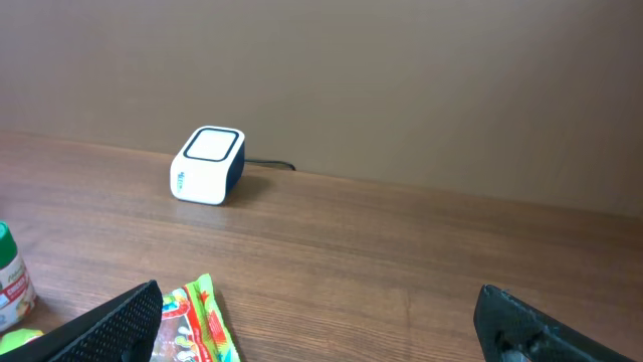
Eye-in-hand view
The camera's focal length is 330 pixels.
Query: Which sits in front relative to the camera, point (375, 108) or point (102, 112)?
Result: Point (375, 108).
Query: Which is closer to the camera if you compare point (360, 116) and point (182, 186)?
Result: Point (182, 186).
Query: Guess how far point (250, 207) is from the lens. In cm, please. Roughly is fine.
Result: 51 cm.
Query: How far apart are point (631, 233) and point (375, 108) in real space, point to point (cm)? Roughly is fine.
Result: 47 cm.
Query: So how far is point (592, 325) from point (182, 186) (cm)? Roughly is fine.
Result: 54 cm.
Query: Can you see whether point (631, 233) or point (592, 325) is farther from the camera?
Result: Point (631, 233).
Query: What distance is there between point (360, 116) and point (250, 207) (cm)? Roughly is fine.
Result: 25 cm.
